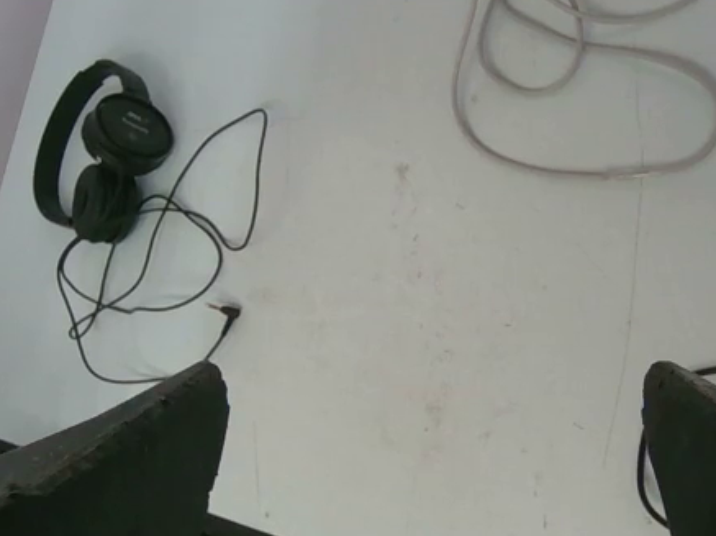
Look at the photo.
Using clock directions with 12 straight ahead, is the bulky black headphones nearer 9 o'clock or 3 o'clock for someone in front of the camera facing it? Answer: 3 o'clock.
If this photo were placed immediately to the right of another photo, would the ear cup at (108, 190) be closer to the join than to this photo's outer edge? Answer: Yes.
